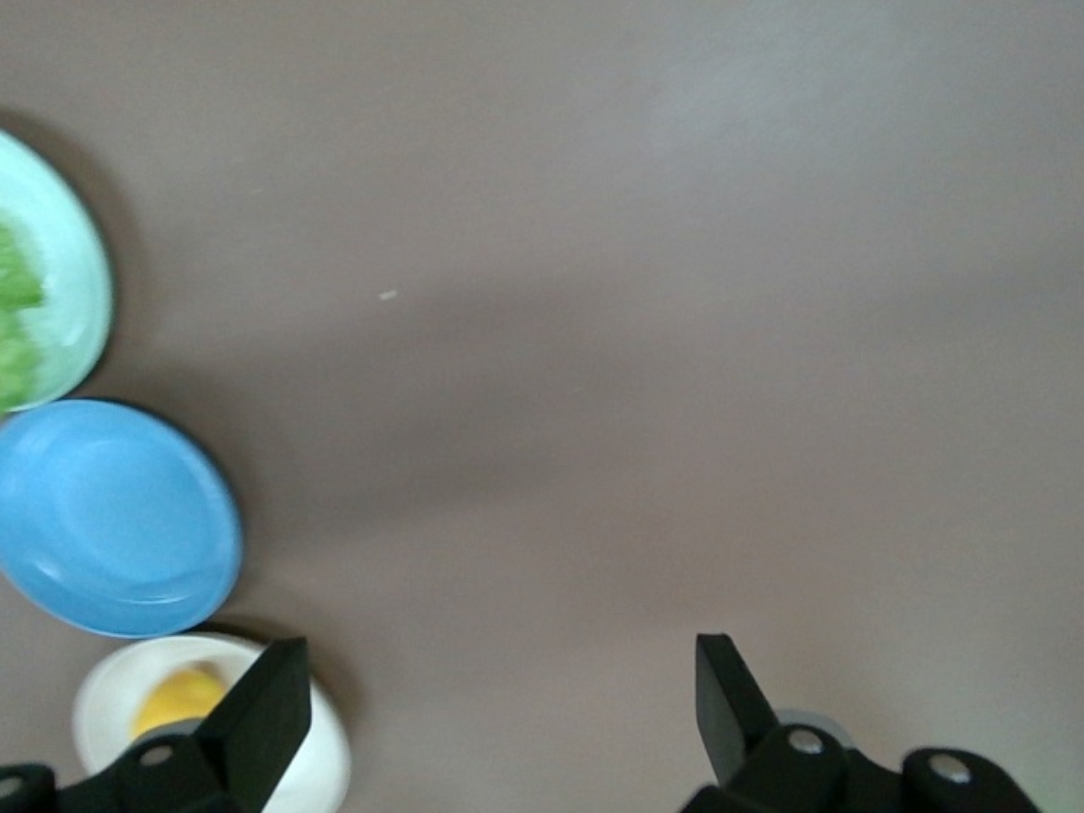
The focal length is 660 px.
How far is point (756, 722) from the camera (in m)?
0.114
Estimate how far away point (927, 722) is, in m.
0.520
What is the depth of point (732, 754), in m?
0.119
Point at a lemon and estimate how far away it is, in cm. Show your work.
Pixel: (176, 698)
Endpoints: (137, 711), (222, 682)
Span in the image = sqrt((222 - 137)^2 + (711 - 682)^2) = 90 px
Physical span ≈ 6.8 cm
Distance from the camera = focal length * physical span / span in the image = 660 * 6.8 / 90 = 49.9 cm
